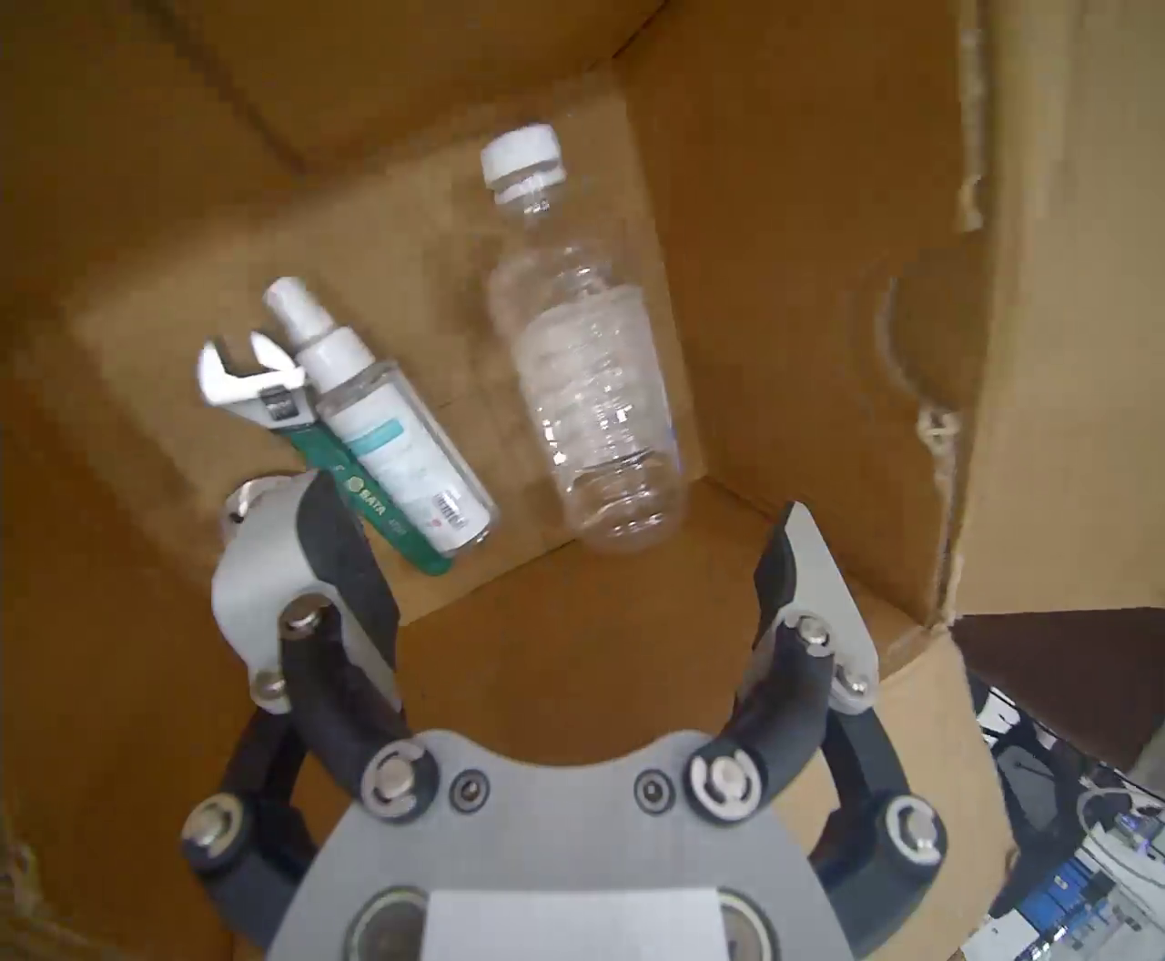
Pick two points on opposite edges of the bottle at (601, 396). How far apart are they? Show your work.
Real size ≈ 18.8 cm
Endpoints: (504, 135), (655, 542)
Size in the image = sqrt((655 - 504)^2 + (542 - 135)^2) = 434 px
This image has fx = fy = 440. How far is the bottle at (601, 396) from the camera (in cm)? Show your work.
Depth = focal length * real size / size in the image = 440 * 18.8 / 434 = 19.1 cm
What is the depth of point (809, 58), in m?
0.10
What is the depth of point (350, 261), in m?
0.18
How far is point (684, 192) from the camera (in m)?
0.17
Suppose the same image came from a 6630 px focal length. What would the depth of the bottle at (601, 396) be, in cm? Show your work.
Depth = focal length * real size / size in the image = 6630 * 18.8 / 434 = 287.2 cm
